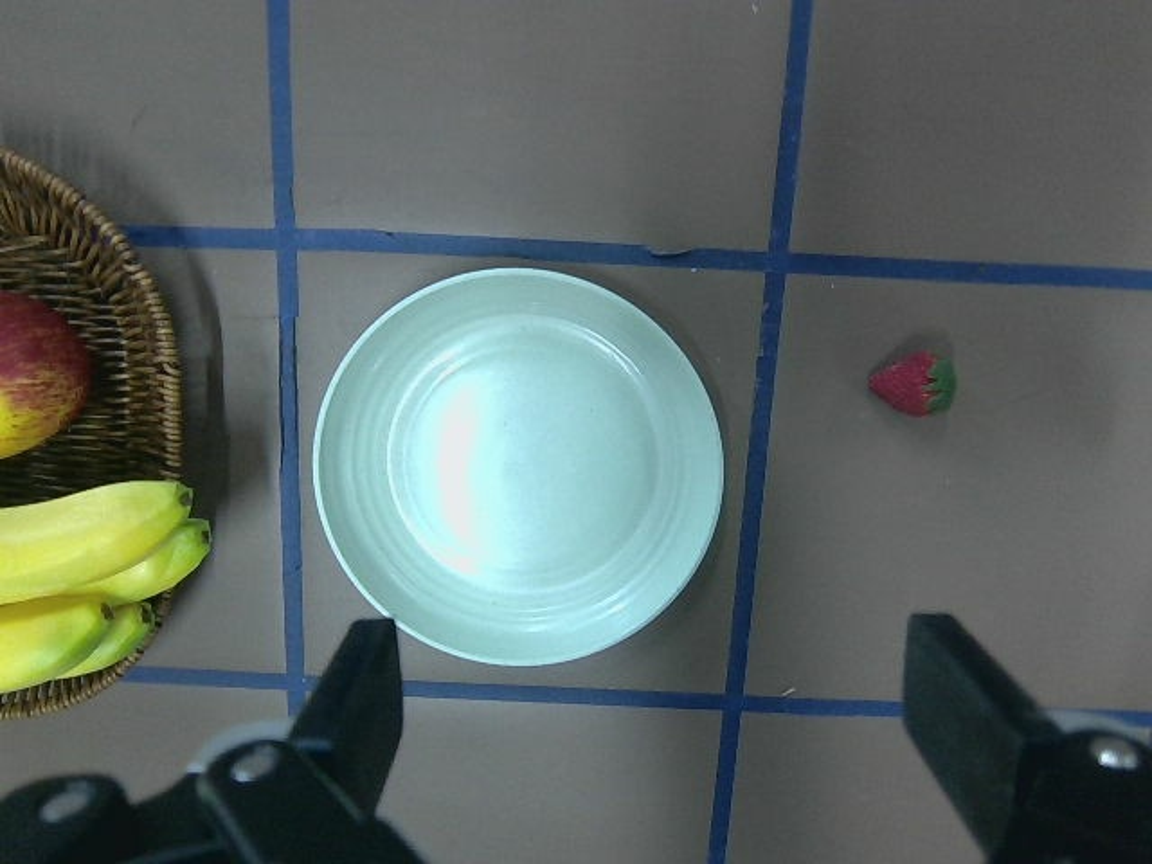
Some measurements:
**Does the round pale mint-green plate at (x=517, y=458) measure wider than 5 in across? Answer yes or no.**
Yes.

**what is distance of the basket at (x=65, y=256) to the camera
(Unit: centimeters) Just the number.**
40.0

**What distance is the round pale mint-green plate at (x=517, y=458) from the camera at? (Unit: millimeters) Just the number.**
423

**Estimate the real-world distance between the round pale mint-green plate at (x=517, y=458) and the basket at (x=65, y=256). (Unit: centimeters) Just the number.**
23.5

